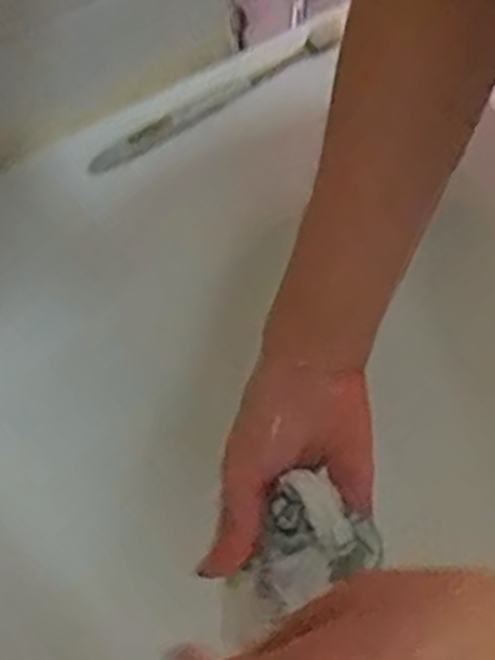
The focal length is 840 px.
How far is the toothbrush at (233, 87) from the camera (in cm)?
52.7
